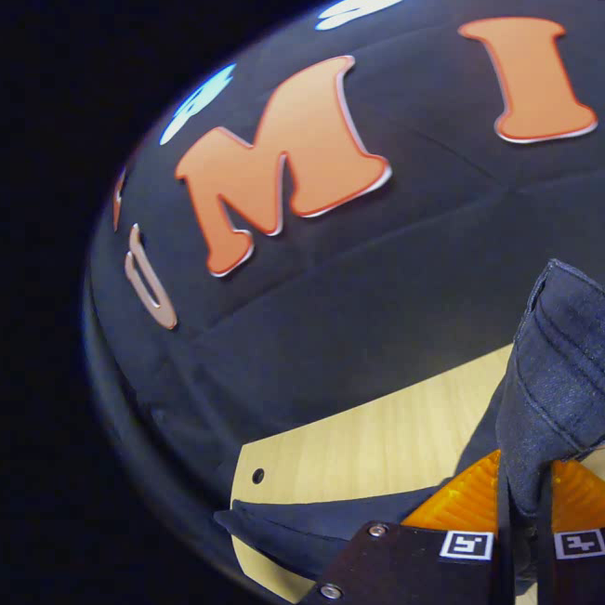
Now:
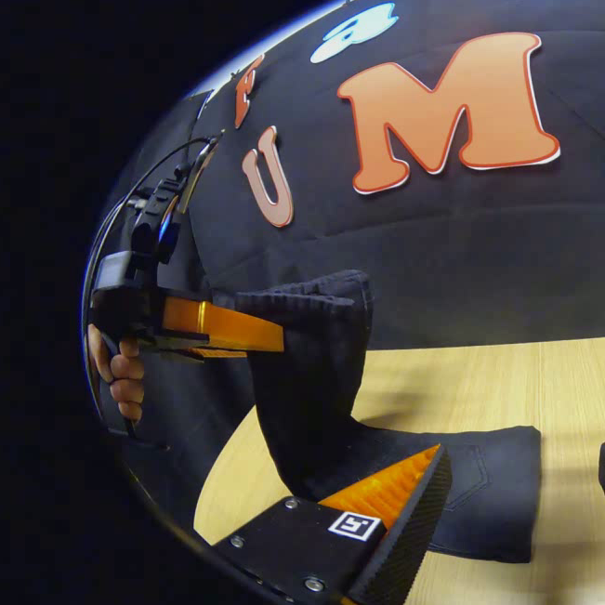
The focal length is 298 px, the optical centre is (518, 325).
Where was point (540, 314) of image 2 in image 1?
[437, 343]
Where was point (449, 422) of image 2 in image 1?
[387, 482]
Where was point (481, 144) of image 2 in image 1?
[309, 188]
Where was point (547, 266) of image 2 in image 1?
[423, 291]
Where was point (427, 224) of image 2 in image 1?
[289, 287]
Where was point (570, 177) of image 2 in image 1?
[412, 193]
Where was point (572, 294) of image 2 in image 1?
[460, 311]
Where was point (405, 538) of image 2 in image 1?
on the gripper
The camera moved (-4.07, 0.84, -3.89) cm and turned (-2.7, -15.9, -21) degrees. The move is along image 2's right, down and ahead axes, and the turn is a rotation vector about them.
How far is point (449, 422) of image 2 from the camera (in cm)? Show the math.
Same point in image 1: (387, 482)
Lens distortion: too large to triangulate
Depth ≈ 41.0 cm
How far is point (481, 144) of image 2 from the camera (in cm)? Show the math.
Same point in image 1: (309, 188)
Lens distortion: too large to triangulate
Depth ≈ 38.6 cm
